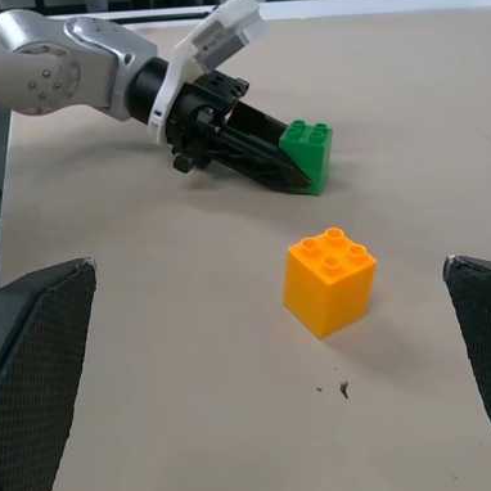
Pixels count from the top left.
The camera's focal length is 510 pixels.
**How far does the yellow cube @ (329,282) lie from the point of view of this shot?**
around 22.5 centimeters

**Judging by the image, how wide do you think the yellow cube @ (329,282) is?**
around 5.1 centimeters

